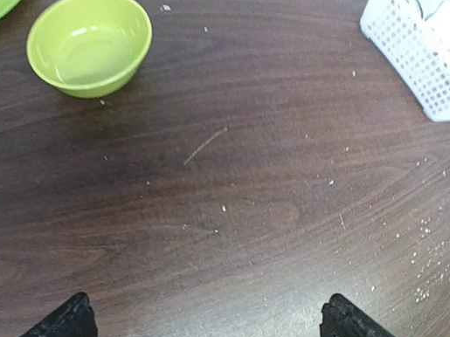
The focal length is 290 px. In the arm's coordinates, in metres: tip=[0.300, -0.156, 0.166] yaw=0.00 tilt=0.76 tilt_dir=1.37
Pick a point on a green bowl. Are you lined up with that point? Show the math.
Green bowl: at (88, 43)
Where the gripper would land, going straight down: (175, 278)
Error right in the image ≈ -0.101 m
Error up in the image ≈ 0.219 m
Image right, in the arm's axes = (cos(yaw), sin(yaw)) = (cos(0.00), sin(0.00)) = (1.000, 0.000)
Image up, in the arm's axes = (-sin(yaw), cos(yaw)) = (0.000, 1.000)
Move = error right · image right + error up · image up = -0.101 · (1.000, 0.000) + 0.219 · (0.000, 1.000) = (-0.101, 0.219) m
Target = tip + move = (0.300, -0.156) + (-0.101, 0.219) = (0.199, 0.063) m
Distance to move = √((-0.101)² + 0.219²) = 0.241 m
Lined up (within 0.02 m)? 0.241 ≥ 0.02, so no
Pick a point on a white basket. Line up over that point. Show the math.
White basket: at (401, 35)
Where the gripper would land, going straight down: (175, 278)
Error right in the image ≈ 0.278 m
Error up in the image ≈ 0.279 m
Image right, in the arm's axes = (cos(yaw), sin(yaw)) = (cos(0.00), sin(0.00)) = (1.000, 0.000)
Image up, in the arm's axes = (-sin(yaw), cos(yaw)) = (0.000, 1.000)
Move = error right · image right + error up · image up = 0.278 · (1.000, 0.000) + 0.279 · (0.000, 1.000) = (0.278, 0.279) m
Target = tip + move = (0.300, -0.156) + (0.278, 0.279) = (0.578, 0.123) m
Distance to move = √(0.278² + 0.279²) = 0.394 m
Already lined up (within 0.02 m)? 0.394 ≥ 0.02, so no
